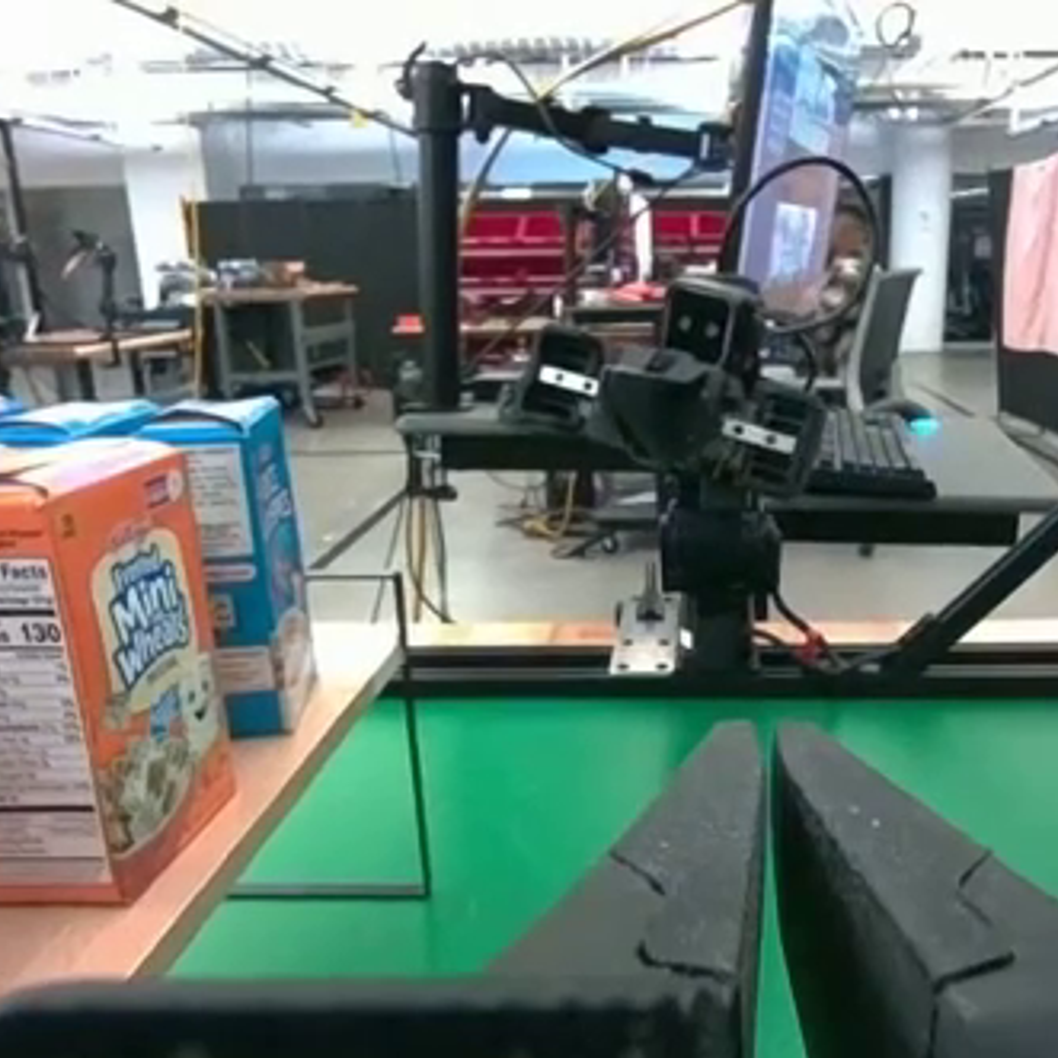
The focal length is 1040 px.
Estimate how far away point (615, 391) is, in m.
0.564
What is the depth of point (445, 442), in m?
1.260
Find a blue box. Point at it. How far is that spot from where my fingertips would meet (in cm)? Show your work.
Where the fingertips would meet: pixel (766, 766), depth ≈ 11.0 cm
Blue box: pixel (225, 433), depth ≈ 36.7 cm
Forward = object depth - fingertip depth = 36.7 - 11.0 = 25.7 cm
Right of the fingertips ≈ -16.8 cm
Down from the fingertips ≈ -7.3 cm
Distance = √(forward² + right² + down²) = √(25.7² + (-16.8)² + (-7.3)²) = 31.6 cm
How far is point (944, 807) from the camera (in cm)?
63.4
